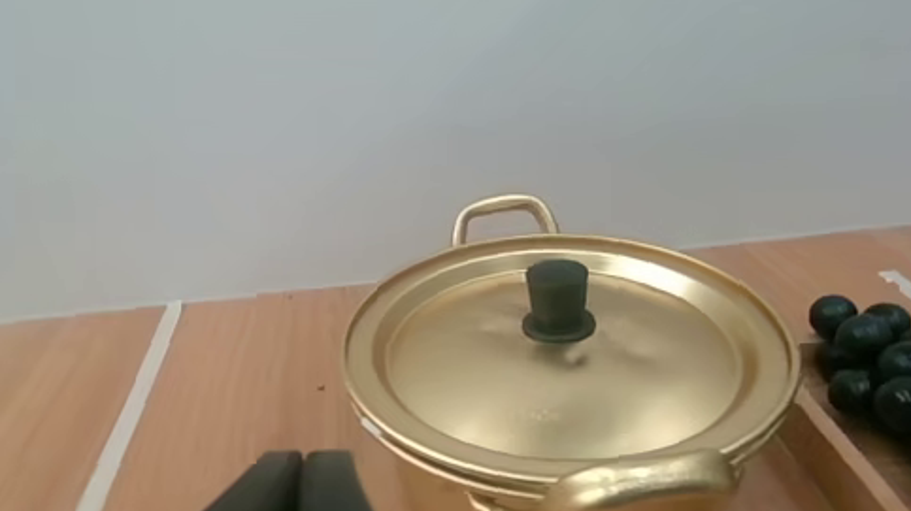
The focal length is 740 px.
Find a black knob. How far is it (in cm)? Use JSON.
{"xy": [559, 317], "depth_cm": 27.8}
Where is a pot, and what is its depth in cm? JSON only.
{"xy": [572, 393], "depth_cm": 25.7}
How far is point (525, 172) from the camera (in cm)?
47.0
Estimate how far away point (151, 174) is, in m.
0.463
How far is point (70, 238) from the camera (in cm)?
48.4
